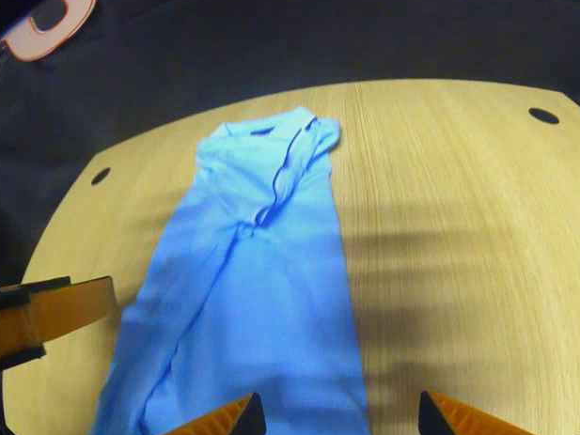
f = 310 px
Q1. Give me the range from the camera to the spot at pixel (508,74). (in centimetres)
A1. Roughly 40.3 cm

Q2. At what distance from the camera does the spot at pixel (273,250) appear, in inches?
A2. Roughly 10.7 in

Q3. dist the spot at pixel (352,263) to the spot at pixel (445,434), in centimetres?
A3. Roughly 17.6 cm

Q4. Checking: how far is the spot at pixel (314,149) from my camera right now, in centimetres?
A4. Roughly 35.4 cm

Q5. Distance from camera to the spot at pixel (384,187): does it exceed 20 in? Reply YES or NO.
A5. NO

